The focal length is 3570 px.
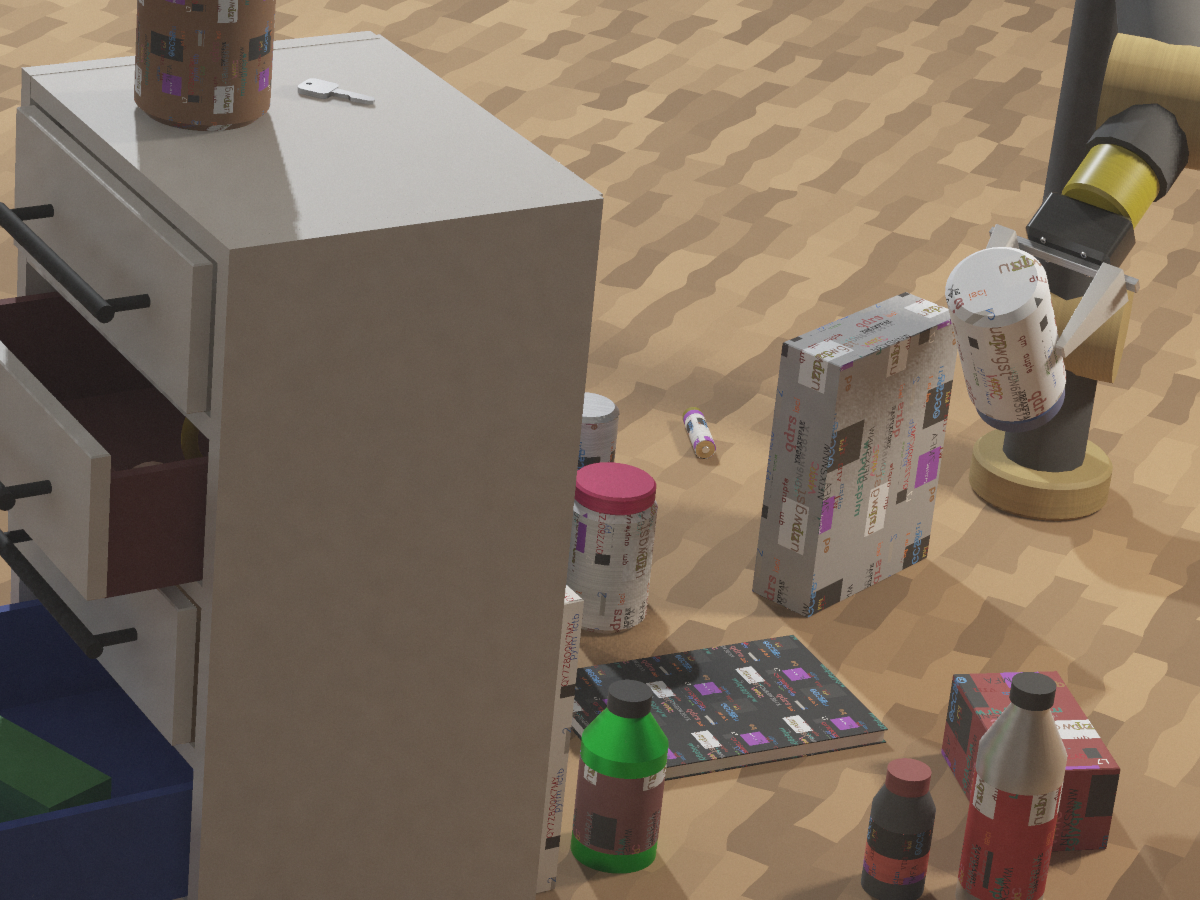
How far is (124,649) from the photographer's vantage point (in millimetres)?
2137

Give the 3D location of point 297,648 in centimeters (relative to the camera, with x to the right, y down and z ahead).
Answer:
(-17.7, 11.6, 208.6)

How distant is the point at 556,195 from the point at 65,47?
1.852m

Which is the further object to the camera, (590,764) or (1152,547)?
(1152,547)

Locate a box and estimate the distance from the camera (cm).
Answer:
(855, 453), 276.7 cm

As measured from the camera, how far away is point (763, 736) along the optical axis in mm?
2606

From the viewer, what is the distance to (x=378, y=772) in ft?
7.082

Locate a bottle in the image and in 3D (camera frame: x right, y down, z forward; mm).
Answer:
(1014, 798), at (277, 233, 2388)

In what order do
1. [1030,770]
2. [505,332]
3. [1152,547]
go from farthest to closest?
[1152,547]
[1030,770]
[505,332]

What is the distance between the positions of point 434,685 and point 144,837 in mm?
195

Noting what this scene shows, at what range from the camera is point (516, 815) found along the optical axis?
2.232 meters

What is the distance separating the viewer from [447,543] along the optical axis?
2111 millimetres

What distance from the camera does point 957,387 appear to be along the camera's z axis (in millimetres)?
3223

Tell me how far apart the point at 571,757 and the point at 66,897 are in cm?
55.8

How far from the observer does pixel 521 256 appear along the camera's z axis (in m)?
2.049

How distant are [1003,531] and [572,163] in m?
0.840

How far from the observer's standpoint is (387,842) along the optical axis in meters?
2.186

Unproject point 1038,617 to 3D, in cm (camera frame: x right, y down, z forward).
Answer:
(34.9, 13.3, 283.7)

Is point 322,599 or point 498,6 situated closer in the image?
point 322,599
